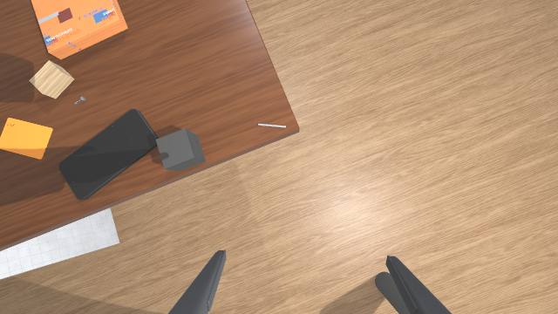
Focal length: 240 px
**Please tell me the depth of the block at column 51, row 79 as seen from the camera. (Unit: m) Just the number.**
0.390

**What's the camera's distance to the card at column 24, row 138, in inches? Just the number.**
15.8

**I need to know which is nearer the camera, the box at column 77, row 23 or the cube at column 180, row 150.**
cube

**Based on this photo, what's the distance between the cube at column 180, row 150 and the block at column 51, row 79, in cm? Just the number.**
26.3

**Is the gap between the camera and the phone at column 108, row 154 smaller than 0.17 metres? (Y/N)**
N

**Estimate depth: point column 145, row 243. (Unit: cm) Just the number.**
120.5

